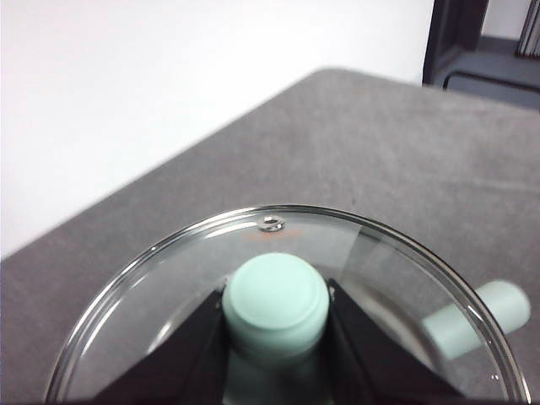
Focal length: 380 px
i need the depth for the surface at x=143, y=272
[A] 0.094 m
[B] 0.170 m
[B]
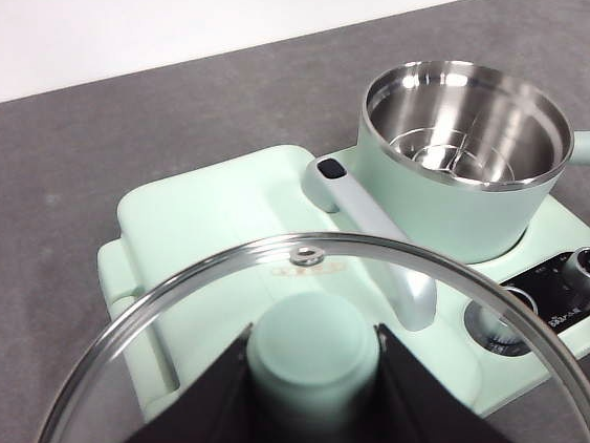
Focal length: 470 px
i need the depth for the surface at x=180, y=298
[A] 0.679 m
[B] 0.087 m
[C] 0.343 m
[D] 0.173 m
[D]
